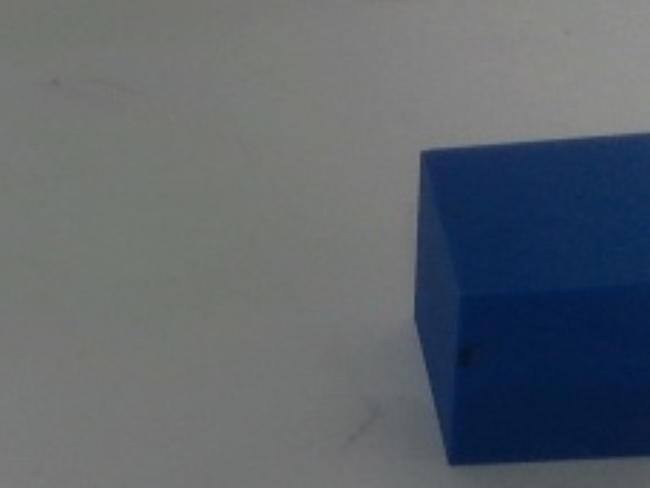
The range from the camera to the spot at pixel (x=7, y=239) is 36.0 centimeters.
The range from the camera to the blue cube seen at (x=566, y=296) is 26.7 centimeters.
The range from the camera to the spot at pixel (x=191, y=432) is 30.3 centimeters.
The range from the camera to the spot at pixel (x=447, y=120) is 40.3 centimeters.
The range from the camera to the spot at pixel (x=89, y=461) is 29.5 centimeters.
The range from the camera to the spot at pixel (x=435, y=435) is 30.3 centimeters.
